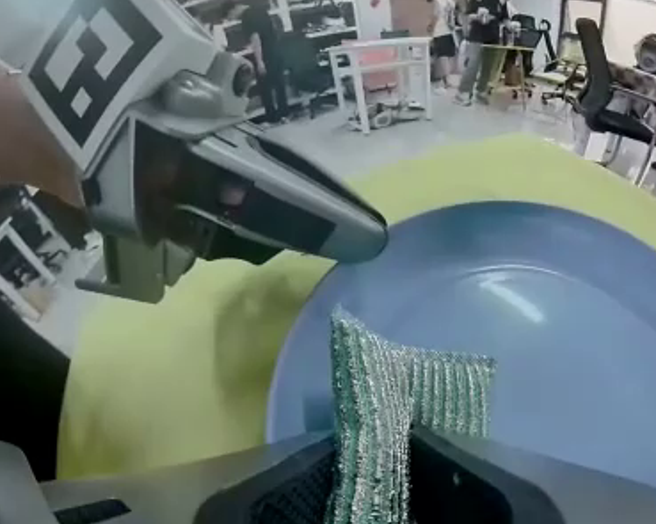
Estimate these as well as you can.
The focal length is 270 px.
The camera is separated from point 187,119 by 0.3 ft.
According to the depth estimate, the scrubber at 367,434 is 0.3 ft from the camera.
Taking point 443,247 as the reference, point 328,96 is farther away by 11.0 ft.
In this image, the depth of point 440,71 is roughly 10.8 ft.
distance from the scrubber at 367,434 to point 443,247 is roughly 0.4 ft
